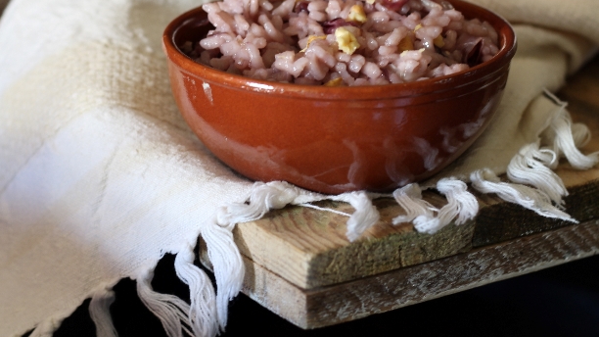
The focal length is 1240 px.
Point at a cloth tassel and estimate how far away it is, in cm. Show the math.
Position in the image: (227, 244)
Opposite edges: (219, 326), (266, 183)
Span in the image = √((266 − 219)² + (326 − 183)²) = 151 px
Real span ≈ 5.7 cm
Depth = focal length × real span ÷ span in the image = 1240 × 5.7 ÷ 151 = 46.8 cm
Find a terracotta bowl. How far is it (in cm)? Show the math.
Position in the image: (337, 119)
Opposite edges: (181, 113), (489, 119)
Span in the image = √((489 − 181)² + (119 − 113)²) = 308 px
Real span ≈ 11.7 cm
Depth = focal length × real span ÷ span in the image = 1240 × 11.7 ÷ 308 = 47.1 cm
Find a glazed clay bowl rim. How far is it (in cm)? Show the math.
Position in the image: (350, 91)
Opposite edges: (168, 59), (509, 62)
Span in the image = √((509 − 168)² + (62 − 59)²) = 341 px
Real span ≈ 12.7 cm
Depth = focal length × real span ÷ span in the image = 1240 × 12.7 ÷ 341 = 46.2 cm
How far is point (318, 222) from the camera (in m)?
0.470
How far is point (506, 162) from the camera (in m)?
0.507
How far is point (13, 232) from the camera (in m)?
0.563
